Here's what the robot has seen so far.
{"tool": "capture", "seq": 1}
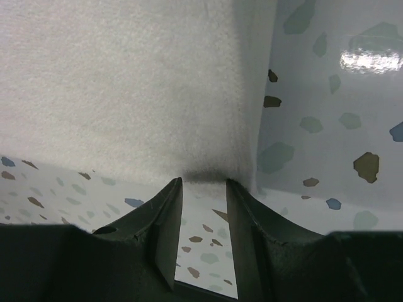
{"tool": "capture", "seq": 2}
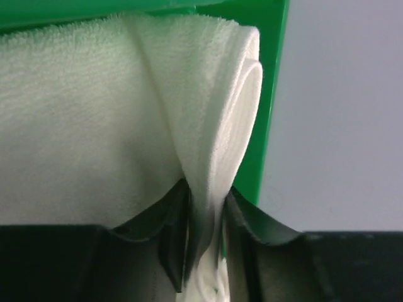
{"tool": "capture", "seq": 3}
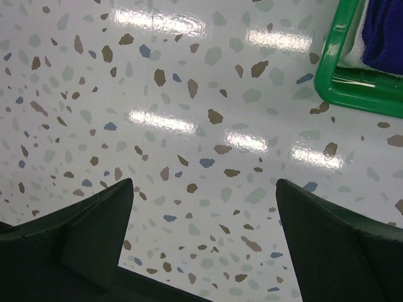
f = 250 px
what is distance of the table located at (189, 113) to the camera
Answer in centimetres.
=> 28.7 centimetres.
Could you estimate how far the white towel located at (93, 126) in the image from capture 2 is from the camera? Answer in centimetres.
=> 10.0 centimetres.
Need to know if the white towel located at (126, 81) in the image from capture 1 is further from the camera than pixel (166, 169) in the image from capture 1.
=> No.
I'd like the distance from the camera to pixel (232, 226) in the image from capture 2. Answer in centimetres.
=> 9.1 centimetres.
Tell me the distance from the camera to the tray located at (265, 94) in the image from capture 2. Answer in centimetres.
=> 17.5 centimetres.
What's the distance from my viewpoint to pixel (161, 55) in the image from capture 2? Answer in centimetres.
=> 11.1 centimetres.
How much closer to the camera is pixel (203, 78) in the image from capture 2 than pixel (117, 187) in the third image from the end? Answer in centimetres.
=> 9.7 centimetres.
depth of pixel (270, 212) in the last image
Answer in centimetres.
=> 30.0 centimetres.
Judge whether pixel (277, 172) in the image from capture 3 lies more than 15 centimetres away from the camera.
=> Yes.
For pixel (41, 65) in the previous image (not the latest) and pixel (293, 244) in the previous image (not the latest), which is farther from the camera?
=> Pixel (41, 65) in the previous image (not the latest).
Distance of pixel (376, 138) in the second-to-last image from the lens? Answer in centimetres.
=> 17.4 centimetres.
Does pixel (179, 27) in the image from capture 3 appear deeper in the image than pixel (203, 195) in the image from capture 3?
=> No.
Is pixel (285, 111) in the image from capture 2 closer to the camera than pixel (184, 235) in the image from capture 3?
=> Yes.
